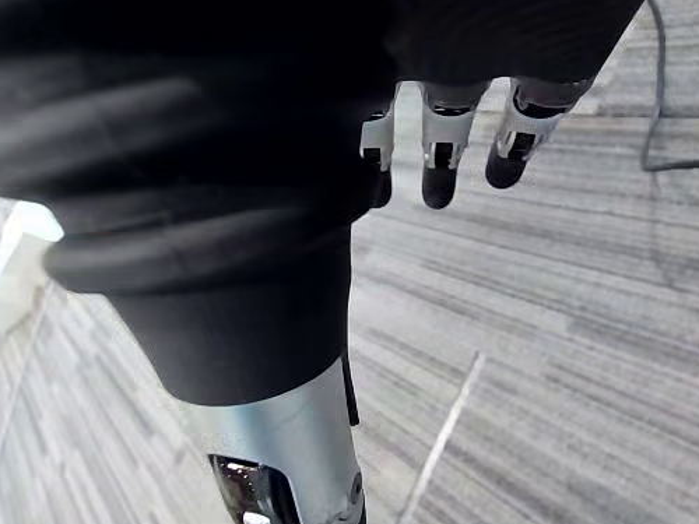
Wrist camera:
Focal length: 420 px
the surface at <127, 296> vs the carpet at <604, 361>, which is further away
Reply in plain English.
Answer: Seen from the camera, of the surface at <127, 296> and the carpet at <604, 361> the further one is the carpet at <604, 361>.
How far is the surface at <552, 13> from where the picture was taken (cm)? Reply in plain English.
Answer: From the lens, the surface at <552, 13> is about 7.0 centimetres away.
What distance separates the carpet at <604, 361> from the surface at <552, 13> (cm)? Reply in plain English.
Answer: The actual distance between the carpet at <604, 361> and the surface at <552, 13> is close to 43.3 centimetres.
